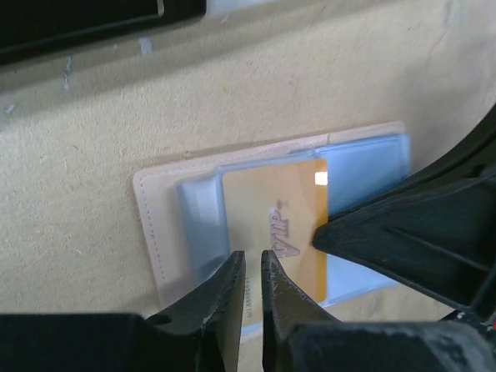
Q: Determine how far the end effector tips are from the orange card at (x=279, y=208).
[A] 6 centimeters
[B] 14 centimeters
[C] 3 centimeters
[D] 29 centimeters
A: C
